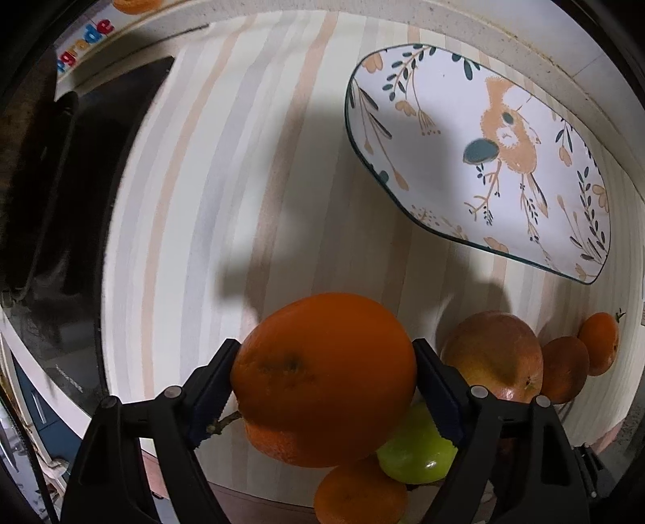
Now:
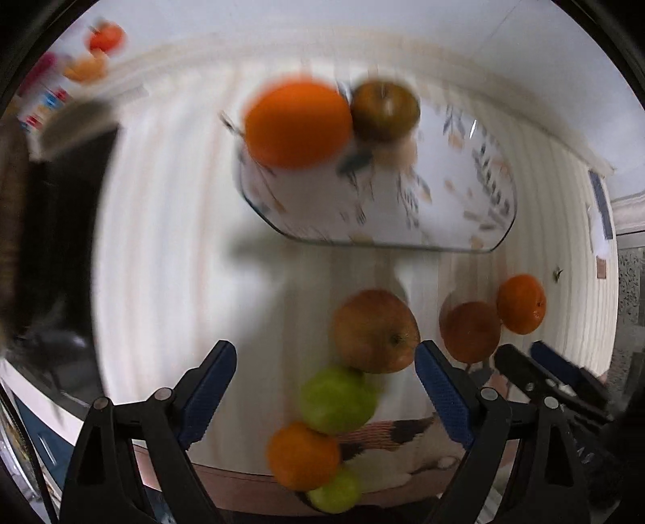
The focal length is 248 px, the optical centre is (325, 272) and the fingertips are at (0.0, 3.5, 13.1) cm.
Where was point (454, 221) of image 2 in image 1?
[564, 244]
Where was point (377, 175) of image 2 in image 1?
[503, 173]
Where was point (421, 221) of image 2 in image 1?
[540, 237]
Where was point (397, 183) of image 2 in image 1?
[521, 187]
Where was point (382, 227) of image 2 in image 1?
[509, 234]
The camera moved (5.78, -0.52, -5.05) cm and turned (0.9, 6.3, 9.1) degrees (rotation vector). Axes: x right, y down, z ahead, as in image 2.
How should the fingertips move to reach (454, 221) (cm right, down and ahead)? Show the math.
In image 1: (564, 244)
Lens distortion: too large to triangulate
Depth ≈ 20.6 cm
Right of the camera ≈ 12.1 cm
Down from the camera ≈ -4.8 cm
Offset = (right, down, depth) - fingertips = (12.1, -4.8, 20.6) - (0.0, 3.5, 13.1) = (12.1, -8.3, 7.5) cm
Between the fingers? no
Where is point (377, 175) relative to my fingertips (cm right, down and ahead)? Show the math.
In image 1: (503, 173)
Lens distortion: too large to triangulate
Depth ≈ 20.2 cm
Right of the camera ≈ 4.6 cm
Down from the camera ≈ -8.5 cm
Offset = (right, down, depth) - fingertips = (4.6, -8.5, 20.2) - (0.0, 3.5, 13.1) = (4.6, -12.0, 7.1) cm
Between the fingers? no
